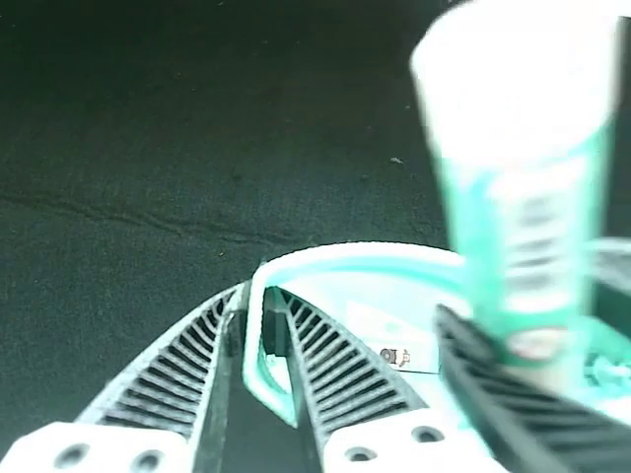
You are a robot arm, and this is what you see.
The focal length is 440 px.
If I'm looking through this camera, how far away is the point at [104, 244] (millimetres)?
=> 378 mm.
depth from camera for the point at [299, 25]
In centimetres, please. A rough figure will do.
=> About 42 cm from the camera.
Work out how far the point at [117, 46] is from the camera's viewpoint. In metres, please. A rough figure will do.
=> 0.48 m, roughly.
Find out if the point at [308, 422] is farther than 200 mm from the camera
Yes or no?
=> no
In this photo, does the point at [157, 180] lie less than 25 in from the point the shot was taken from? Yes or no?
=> yes
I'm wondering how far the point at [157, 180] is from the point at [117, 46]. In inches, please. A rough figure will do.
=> Approximately 7 in.
